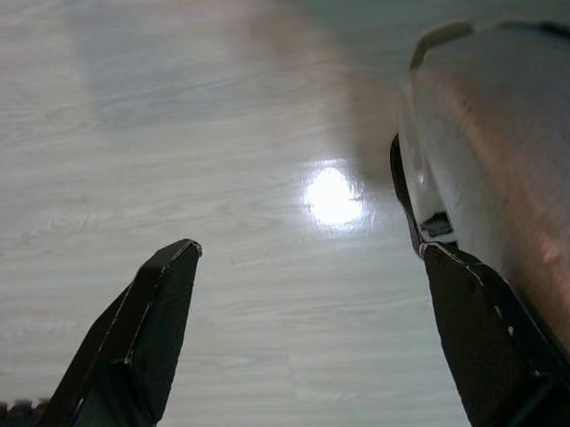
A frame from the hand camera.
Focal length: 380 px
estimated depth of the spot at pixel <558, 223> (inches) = 3.4
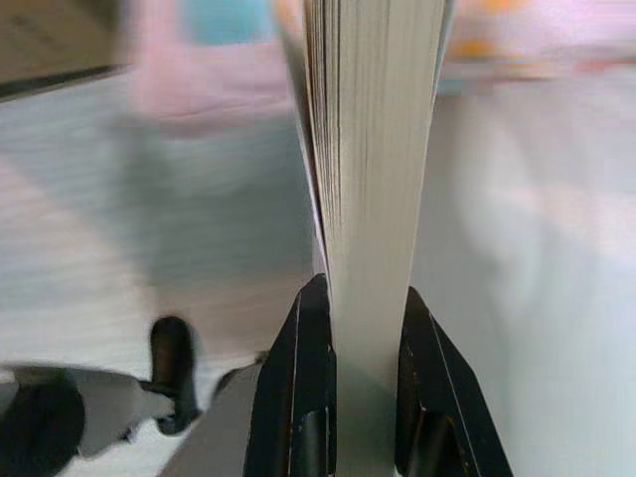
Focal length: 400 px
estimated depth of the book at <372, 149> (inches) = 2.5
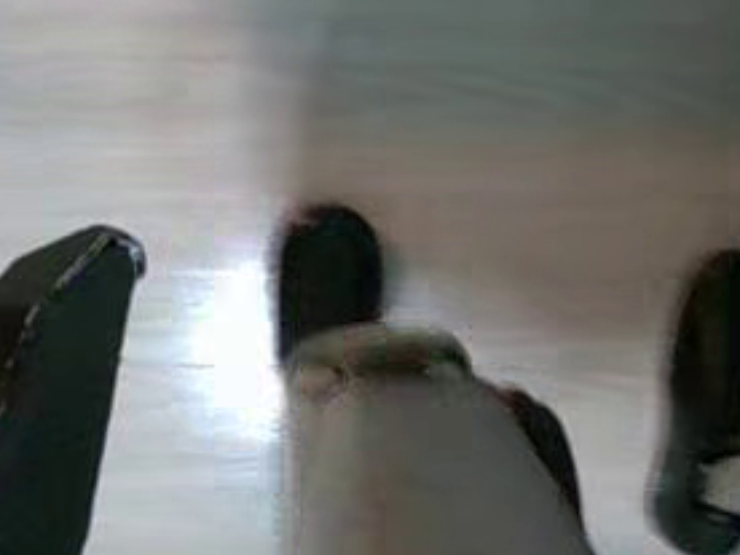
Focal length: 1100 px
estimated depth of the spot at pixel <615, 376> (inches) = 26.6
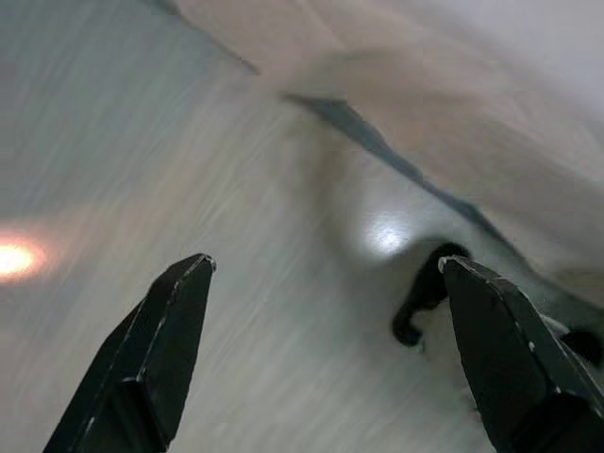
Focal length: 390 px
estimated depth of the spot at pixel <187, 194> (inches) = 28.5
